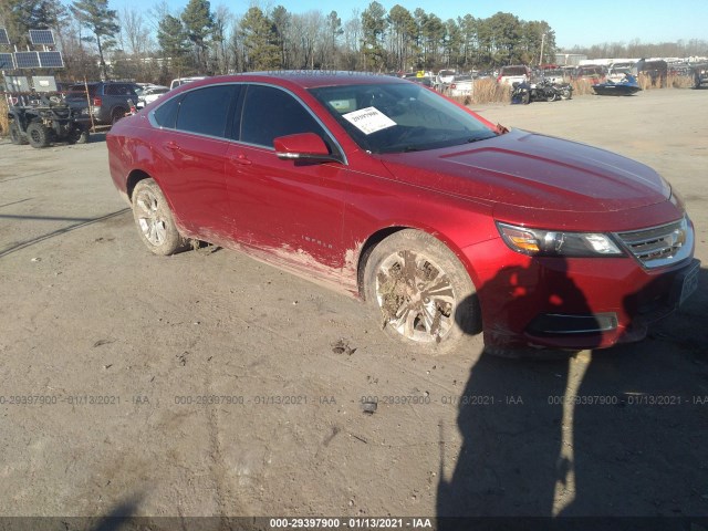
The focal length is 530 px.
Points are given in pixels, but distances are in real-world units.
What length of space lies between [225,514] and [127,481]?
527 mm

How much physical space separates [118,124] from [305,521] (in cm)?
474

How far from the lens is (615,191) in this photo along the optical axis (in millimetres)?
2920

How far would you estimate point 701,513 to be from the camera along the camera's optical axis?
2111 millimetres

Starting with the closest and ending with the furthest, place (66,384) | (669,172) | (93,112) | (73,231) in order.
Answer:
(66,384), (73,231), (669,172), (93,112)

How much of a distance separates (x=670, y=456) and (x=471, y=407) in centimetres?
92

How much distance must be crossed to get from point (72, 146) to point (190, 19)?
1549 inches

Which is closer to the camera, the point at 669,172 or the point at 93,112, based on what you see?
the point at 669,172

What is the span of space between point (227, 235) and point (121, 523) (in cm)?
250

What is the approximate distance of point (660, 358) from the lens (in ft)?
10.5

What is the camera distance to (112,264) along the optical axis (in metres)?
5.10

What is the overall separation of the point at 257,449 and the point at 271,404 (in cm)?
36

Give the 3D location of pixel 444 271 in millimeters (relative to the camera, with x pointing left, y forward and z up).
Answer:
(-509, 3010, -34)

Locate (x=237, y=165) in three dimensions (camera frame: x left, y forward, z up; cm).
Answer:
(87, 396, 74)

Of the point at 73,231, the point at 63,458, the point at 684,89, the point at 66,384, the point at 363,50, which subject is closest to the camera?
the point at 63,458

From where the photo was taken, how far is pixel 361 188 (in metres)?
3.25

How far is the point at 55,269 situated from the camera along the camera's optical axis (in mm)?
5027

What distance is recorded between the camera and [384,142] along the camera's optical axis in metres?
3.45

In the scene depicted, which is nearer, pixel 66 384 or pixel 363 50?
pixel 66 384

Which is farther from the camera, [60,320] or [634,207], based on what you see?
[60,320]

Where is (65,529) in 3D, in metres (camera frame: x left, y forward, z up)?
(1.18, 2.18, -1.08)

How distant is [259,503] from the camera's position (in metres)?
2.27

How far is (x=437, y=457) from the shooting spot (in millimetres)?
2488
